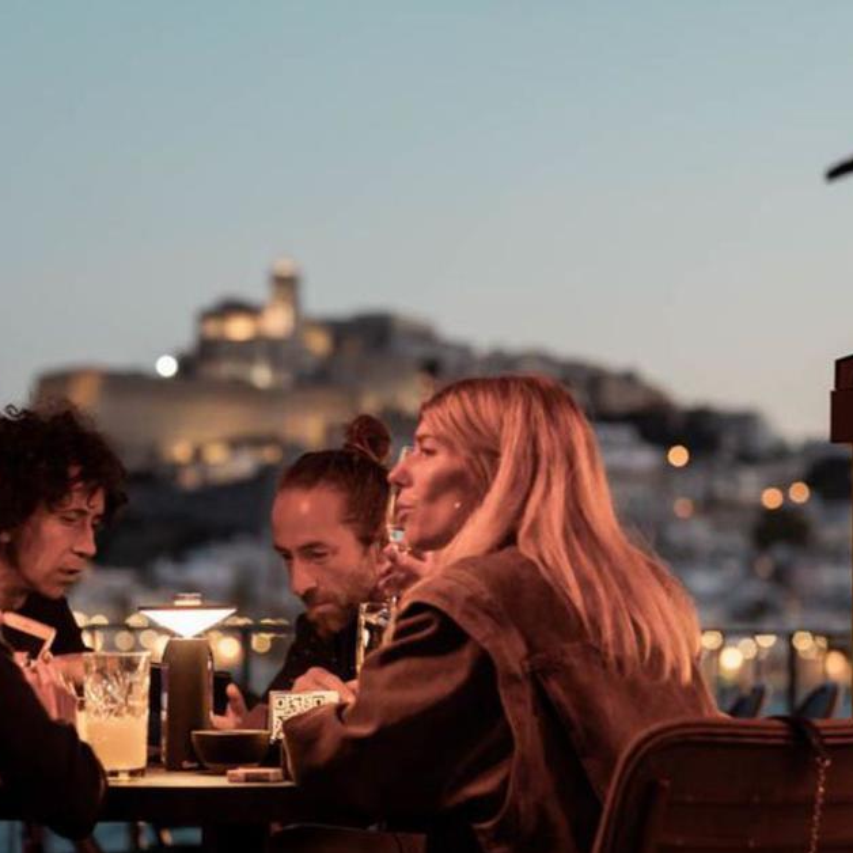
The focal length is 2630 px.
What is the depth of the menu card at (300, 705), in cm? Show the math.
Edge pixels: (268, 700), (339, 700)
True size ≈ 9.8 cm
Size in the image = 339 - 268 = 71 px
Depth = focal length · true size / size in the image = 2630 · 9.8 / 71 = 363.0 cm
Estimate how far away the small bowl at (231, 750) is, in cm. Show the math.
Edge pixels: (191, 746), (270, 746)
True size ≈ 10.6 cm
Size in the image = 270 - 191 = 79 px
Depth = focal length · true size / size in the image = 2630 · 10.6 / 79 = 352.9 cm
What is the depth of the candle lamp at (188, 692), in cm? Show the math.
Edge pixels: (172, 601), (194, 765)
True size ≈ 22.8 cm
Size in the image = √((194 - 172)² + (765 - 601)²) = 165 px
Depth = focal length · true size / size in the image = 2630 · 22.8 / 165 = 363.4 cm
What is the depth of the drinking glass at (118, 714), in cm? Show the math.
Edge pixels: (113, 652), (111, 777)
True size ≈ 16.3 cm
Size in the image = √((113 - 111)² + (777 - 652)²) = 125 px
Depth = focal length · true size / size in the image = 2630 · 16.3 / 125 = 343.0 cm
